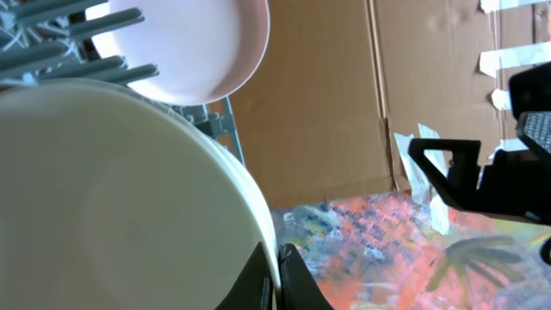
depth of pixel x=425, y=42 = 734 mm
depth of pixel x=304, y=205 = 859 mm
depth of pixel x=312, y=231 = 882 mm
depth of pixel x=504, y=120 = 758 mm
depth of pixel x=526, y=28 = 712 mm
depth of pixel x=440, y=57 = 738 mm
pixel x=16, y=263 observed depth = 119 mm
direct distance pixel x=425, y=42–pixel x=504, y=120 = 307 mm
